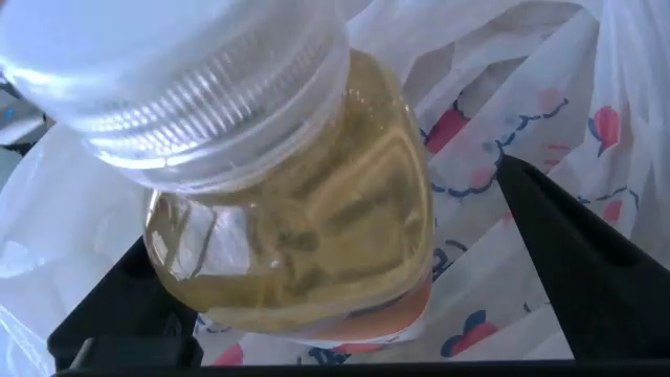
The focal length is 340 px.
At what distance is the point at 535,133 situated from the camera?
18.3 cm

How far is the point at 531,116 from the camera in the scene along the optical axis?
18.5cm

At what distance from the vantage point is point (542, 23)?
191 mm

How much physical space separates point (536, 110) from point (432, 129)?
56 millimetres

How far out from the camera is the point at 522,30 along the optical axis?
0.189 meters

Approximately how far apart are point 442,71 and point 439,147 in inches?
2.13

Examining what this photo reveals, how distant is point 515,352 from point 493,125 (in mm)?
115

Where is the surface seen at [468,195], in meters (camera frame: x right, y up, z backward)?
(0.068, -0.004, -0.173)

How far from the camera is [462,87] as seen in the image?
20.9 cm

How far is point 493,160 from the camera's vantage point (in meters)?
0.181

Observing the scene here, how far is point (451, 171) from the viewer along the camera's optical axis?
0.187 metres

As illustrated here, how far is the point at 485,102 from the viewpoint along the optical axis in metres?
0.198

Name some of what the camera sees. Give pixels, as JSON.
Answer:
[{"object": "bottle", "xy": [293, 230]}]

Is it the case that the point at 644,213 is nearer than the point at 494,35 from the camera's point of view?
Yes

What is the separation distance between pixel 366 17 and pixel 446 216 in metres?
0.128

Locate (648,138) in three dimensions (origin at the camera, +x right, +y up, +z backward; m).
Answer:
(0.160, 0.024, -0.174)
